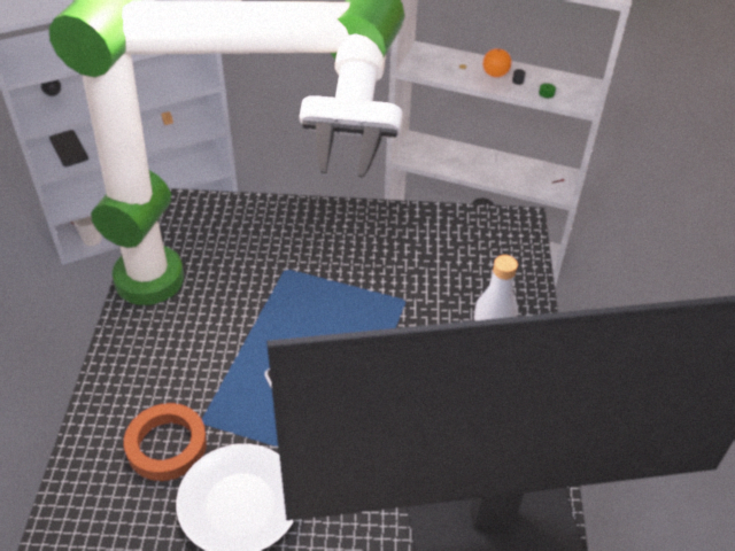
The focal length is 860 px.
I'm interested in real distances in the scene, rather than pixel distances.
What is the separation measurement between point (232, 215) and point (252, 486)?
0.554m

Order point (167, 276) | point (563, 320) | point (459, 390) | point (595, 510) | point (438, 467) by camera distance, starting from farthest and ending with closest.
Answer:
point (595, 510) → point (167, 276) → point (438, 467) → point (459, 390) → point (563, 320)

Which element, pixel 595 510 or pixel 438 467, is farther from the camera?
pixel 595 510

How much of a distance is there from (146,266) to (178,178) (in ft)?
4.628

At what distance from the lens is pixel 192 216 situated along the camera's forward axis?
1.551 m

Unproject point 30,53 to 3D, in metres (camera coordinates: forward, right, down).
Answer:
(2.330, -0.913, -0.602)

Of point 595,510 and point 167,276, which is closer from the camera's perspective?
point 167,276

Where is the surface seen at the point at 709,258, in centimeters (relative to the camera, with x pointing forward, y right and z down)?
(277.6, 110.3, -5.4)

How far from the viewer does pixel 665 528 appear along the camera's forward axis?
6.993ft

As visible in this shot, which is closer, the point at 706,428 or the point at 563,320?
the point at 563,320

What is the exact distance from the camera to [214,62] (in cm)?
248.7

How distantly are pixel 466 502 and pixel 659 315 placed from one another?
17.85 inches

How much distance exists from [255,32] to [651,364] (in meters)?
0.644

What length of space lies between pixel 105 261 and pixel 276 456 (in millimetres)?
1706

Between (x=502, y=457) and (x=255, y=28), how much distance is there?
0.625 meters

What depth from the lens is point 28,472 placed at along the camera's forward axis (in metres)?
2.205

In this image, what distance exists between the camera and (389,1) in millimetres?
1186

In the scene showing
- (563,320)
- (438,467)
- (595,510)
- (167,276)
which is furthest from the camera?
(595,510)

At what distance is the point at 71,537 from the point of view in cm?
112.9

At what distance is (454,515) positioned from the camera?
1.149 metres

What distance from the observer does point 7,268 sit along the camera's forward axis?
105.93 inches

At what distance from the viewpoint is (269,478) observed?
118.6cm

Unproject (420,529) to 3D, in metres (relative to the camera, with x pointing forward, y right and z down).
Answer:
(1.135, 0.070, 0.336)
